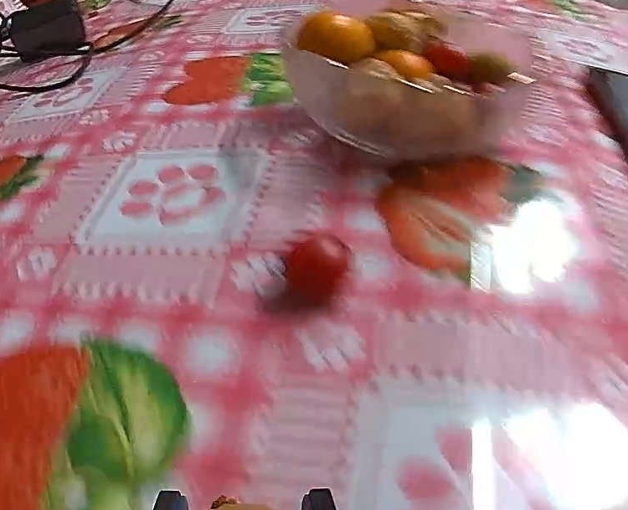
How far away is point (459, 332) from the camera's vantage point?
0.521 ft

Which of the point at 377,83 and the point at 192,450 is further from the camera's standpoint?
the point at 377,83

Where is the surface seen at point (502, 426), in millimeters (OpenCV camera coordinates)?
(55, 46, 135)

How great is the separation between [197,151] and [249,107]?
0.153 feet

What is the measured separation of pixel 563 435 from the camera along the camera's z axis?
0.13 meters

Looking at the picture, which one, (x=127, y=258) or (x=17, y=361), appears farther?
(x=127, y=258)

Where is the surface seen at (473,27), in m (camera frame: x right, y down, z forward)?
(0.087, -0.126, 0.252)

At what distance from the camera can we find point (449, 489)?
0.399 feet

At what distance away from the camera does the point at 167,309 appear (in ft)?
0.56

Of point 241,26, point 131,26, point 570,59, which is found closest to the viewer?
point 570,59

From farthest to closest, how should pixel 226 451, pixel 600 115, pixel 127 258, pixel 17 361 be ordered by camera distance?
1. pixel 600 115
2. pixel 127 258
3. pixel 17 361
4. pixel 226 451

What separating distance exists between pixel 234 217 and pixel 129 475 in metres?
0.11

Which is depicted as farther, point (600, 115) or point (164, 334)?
point (600, 115)

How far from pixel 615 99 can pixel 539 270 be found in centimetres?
17.0

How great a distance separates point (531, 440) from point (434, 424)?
0.096 ft

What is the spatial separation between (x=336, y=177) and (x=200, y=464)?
13.5 centimetres

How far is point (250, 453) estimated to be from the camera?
0.13m

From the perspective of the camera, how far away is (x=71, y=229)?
0.683 feet

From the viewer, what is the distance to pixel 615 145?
0.807 feet

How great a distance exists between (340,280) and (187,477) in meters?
0.08

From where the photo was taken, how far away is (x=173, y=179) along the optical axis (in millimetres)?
227

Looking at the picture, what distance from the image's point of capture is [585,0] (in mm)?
466

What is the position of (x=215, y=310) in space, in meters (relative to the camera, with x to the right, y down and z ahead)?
(-0.033, 0.018, 0.169)
